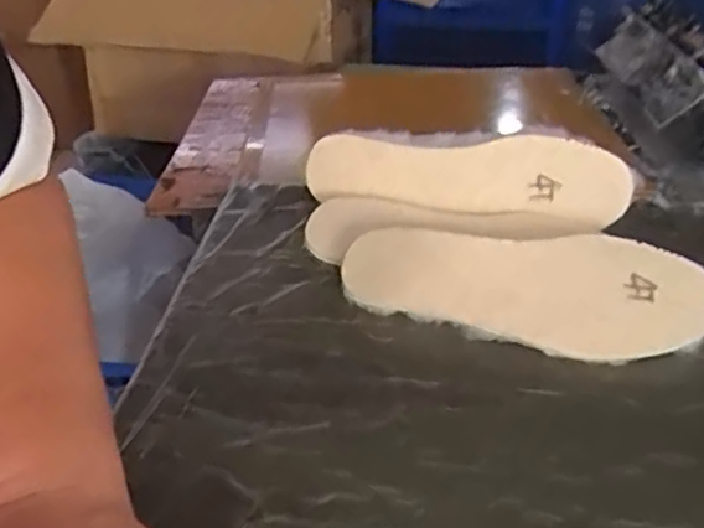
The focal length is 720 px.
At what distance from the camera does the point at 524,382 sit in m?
0.47

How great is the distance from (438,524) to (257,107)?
658mm

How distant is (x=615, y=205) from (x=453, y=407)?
218 millimetres

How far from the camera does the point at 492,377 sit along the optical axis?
47.1 centimetres

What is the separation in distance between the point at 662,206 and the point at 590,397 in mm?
275

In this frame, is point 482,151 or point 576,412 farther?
point 482,151

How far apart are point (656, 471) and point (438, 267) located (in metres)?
0.20

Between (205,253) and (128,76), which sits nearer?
(205,253)

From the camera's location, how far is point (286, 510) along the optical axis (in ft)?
1.28

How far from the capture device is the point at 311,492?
0.40 m

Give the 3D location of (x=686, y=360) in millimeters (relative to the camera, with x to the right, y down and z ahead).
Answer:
(229, 66, 480)

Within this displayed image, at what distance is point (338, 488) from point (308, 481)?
0.059 ft

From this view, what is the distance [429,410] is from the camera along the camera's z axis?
44.4cm

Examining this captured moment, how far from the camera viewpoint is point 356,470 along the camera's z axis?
40.8 centimetres

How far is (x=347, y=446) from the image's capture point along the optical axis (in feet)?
1.38

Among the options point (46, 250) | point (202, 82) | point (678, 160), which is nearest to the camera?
point (46, 250)

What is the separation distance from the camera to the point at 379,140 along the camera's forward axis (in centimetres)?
58.6

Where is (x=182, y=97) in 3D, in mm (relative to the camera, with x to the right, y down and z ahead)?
(-277, -274, 1196)

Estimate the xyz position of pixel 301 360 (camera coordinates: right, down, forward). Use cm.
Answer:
(-3.3, 6.4, 48.0)

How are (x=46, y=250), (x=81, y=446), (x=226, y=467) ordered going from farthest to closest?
1. (x=226, y=467)
2. (x=46, y=250)
3. (x=81, y=446)

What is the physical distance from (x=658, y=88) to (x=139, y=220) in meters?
0.60

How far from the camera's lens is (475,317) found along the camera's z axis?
1.633 feet
